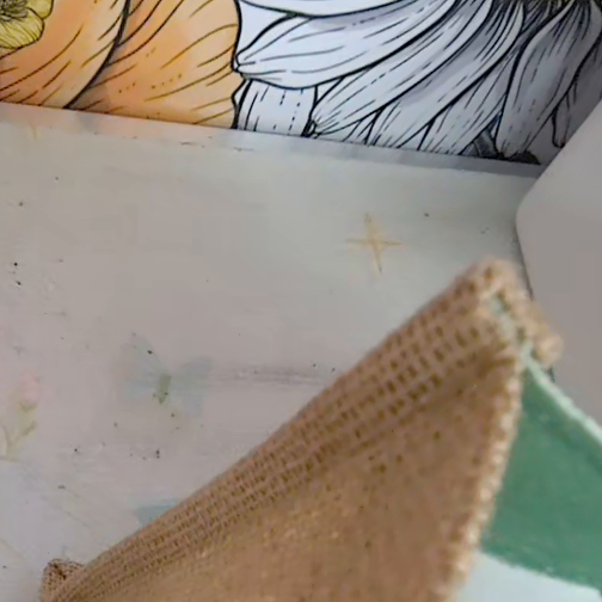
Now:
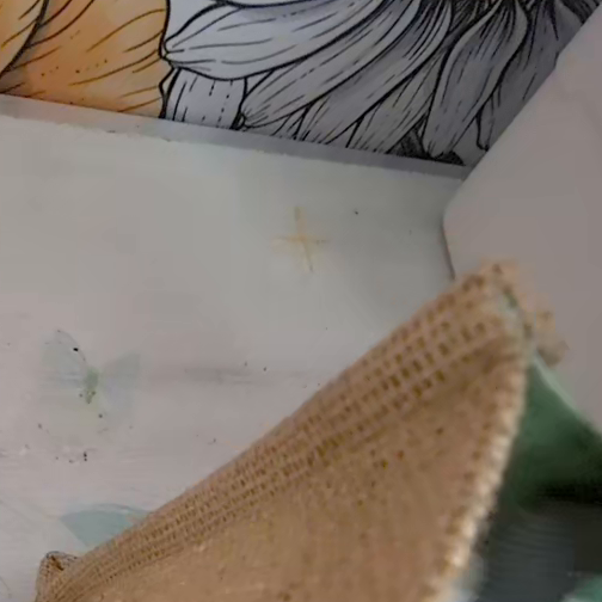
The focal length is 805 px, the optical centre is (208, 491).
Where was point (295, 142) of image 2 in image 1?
[366, 147]
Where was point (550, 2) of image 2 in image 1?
out of view
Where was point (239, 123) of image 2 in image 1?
[309, 131]
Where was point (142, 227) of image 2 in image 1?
[214, 234]
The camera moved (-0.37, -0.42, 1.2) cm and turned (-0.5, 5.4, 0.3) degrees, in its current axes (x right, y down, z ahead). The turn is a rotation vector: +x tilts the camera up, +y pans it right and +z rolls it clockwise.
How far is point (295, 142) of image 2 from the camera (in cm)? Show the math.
Match in image 1: (366, 147)
Lens distortion: small, but non-square pixels can throw off triangulation
Depth ≈ 45.4 cm
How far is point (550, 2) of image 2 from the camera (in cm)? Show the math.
Match in image 1: out of view, so can't triangulate
Depth ≈ 41.8 cm
